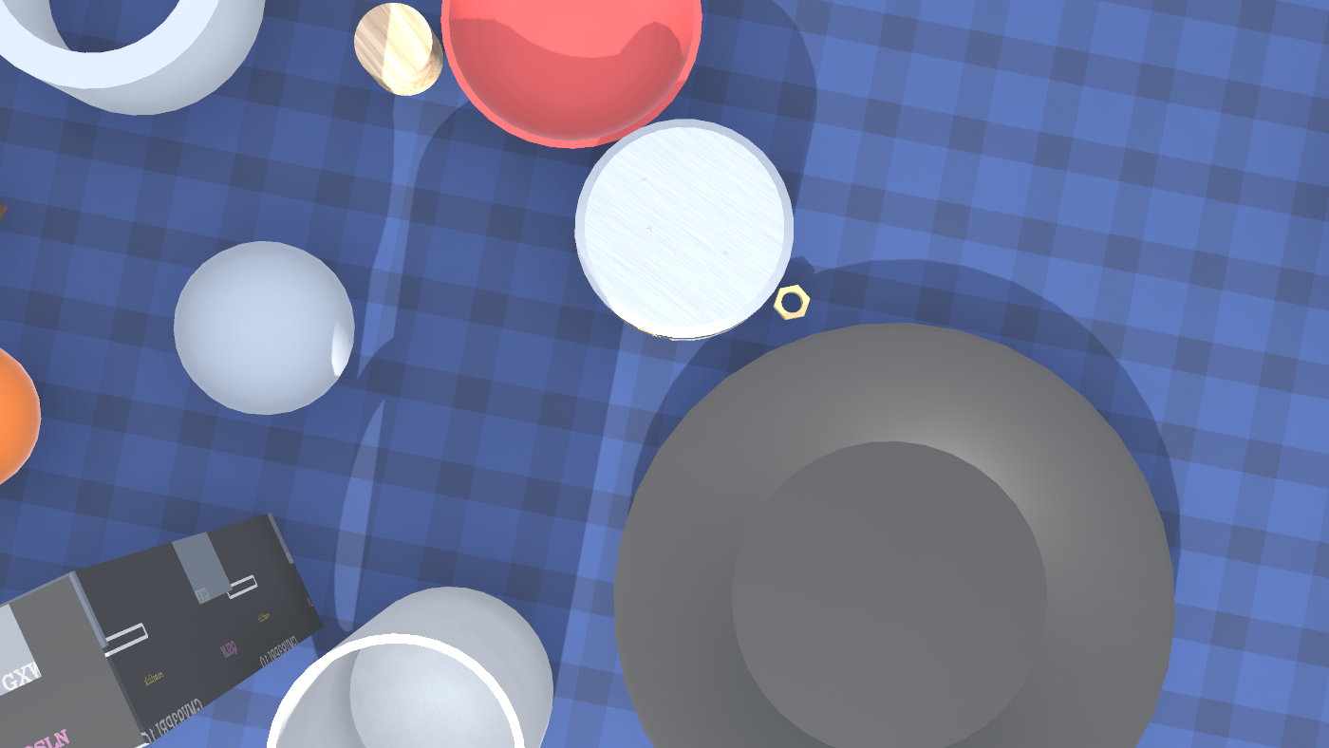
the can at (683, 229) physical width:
84 mm
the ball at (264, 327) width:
65 mm
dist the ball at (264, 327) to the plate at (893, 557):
261 mm
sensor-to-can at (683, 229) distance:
520 mm
